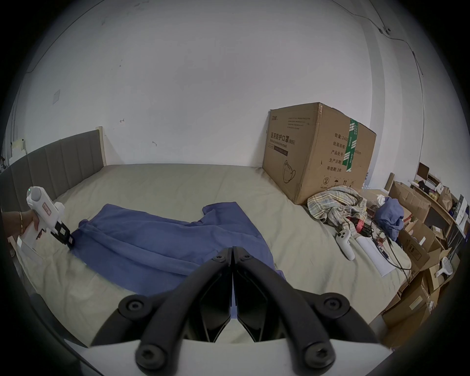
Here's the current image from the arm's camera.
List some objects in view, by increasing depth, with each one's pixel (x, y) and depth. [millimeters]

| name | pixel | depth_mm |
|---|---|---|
| white game controller | [342, 238] | 389 |
| plaid cloth | [332, 206] | 531 |
| large cardboard box | [311, 149] | 535 |

